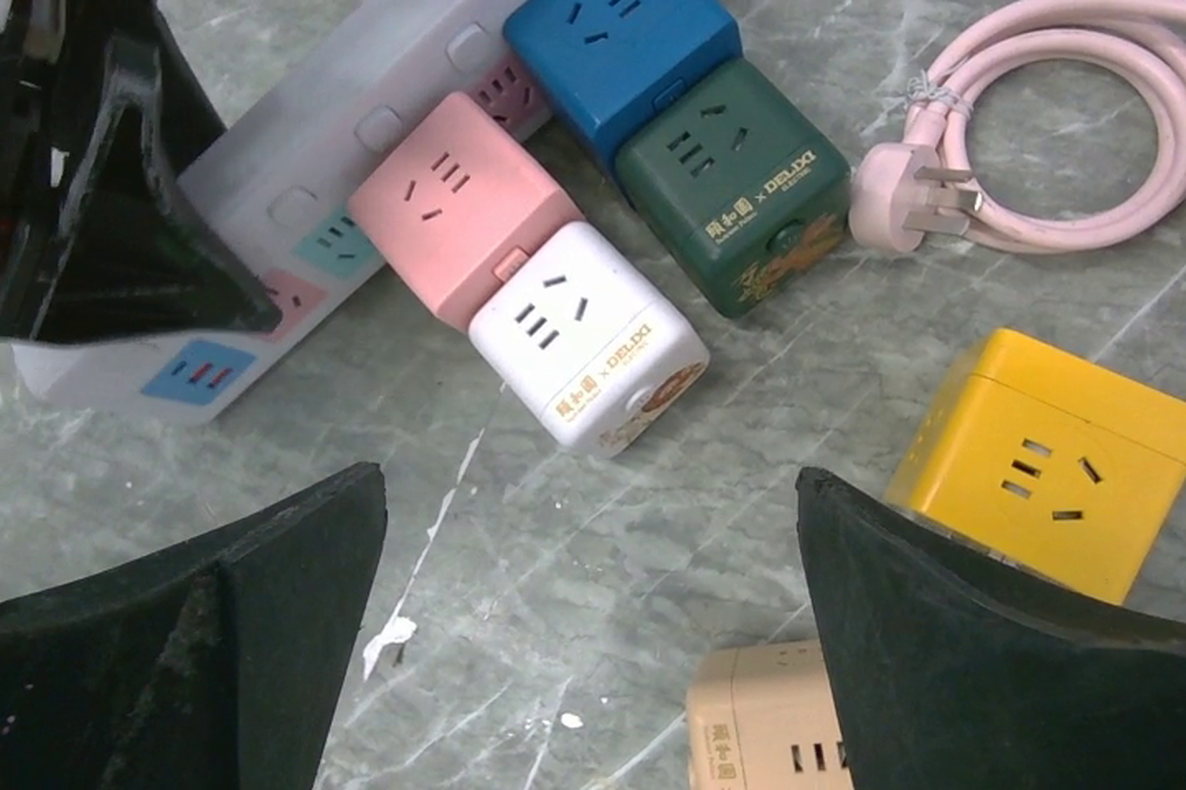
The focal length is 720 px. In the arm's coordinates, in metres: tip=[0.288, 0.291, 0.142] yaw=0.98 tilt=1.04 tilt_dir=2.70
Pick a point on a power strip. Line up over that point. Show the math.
Power strip: pixel (414, 50)
Where the gripper would land: (688, 491)
Offset right in the picture ~ -0.074 m
Offset up in the picture ~ 0.143 m
Picture right, in the arm's axes = (cos(yaw), sin(yaw)) = (cos(0.98), sin(0.98)) = (0.557, 0.830)
Picture up, in the arm's axes = (-sin(yaw), cos(yaw)) = (-0.830, 0.557)
Move = offset right * picture right + offset up * picture up = -0.074 * (0.557, 0.830) + 0.143 * (-0.830, 0.557) = (-0.160, 0.018) m
Goal = tip + move = (0.288, 0.291) + (-0.160, 0.018) = (0.128, 0.309) m
Length of the move = sqrt((-0.160)**2 + 0.018**2) = 0.161 m
Lined up already (within 0.02 m)? 0.161 >= 0.02, so no
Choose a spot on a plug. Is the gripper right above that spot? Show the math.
Plug: pixel (584, 338)
Where the gripper would land: (688, 491)
Offset right in the picture ~ -0.022 m
Offset up in the picture ~ 0.048 m
Picture right, in the arm's axes = (cos(yaw), sin(yaw)) = (cos(0.98), sin(0.98)) = (0.557, 0.830)
Picture up, in the arm's axes = (-sin(yaw), cos(yaw)) = (-0.830, 0.557)
Move = offset right * picture right + offset up * picture up = -0.022 * (0.557, 0.830) + 0.048 * (-0.830, 0.557) = (-0.052, 0.008) m
Goal = tip + move = (0.288, 0.291) + (-0.052, 0.008) = (0.236, 0.299) m
Length of the move = sqrt((-0.052)**2 + 0.008**2) = 0.053 m
Lined up (within 0.02 m)? 0.053 >= 0.02, so no
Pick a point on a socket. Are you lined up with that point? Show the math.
Socket: pixel (731, 169)
Where the gripper would land: (688, 491)
Offset right in the picture ~ 0.025 m
Offset up in the picture ~ 0.099 m
Picture right, in the arm's axes = (cos(yaw), sin(yaw)) = (cos(0.98), sin(0.98)) = (0.557, 0.830)
Picture up, in the arm's axes = (-sin(yaw), cos(yaw)) = (-0.830, 0.557)
Move = offset right * picture right + offset up * picture up = 0.025 * (0.557, 0.830) + 0.099 * (-0.830, 0.557) = (-0.068, 0.076) m
Goal = tip + move = (0.288, 0.291) + (-0.068, 0.076) = (0.220, 0.367) m
Length of the move = sqrt((-0.068)**2 + 0.076**2) = 0.102 m
Lined up (within 0.02 m)? 0.102 >= 0.02, so no
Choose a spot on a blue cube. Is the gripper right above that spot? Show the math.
Blue cube: pixel (614, 53)
Where the gripper would land: (688, 491)
Offset right in the picture ~ -0.010 m
Offset up in the picture ~ 0.139 m
Picture right, in the arm's axes = (cos(yaw), sin(yaw)) = (cos(0.98), sin(0.98)) = (0.557, 0.830)
Picture up, in the arm's axes = (-sin(yaw), cos(yaw)) = (-0.830, 0.557)
Move = offset right * picture right + offset up * picture up = -0.010 * (0.557, 0.830) + 0.139 * (-0.830, 0.557) = (-0.121, 0.069) m
Goal = tip + move = (0.288, 0.291) + (-0.121, 0.069) = (0.167, 0.360) m
Length of the move = sqrt((-0.121)**2 + 0.069**2) = 0.139 m
Lined up (within 0.02 m)? 0.139 >= 0.02, so no
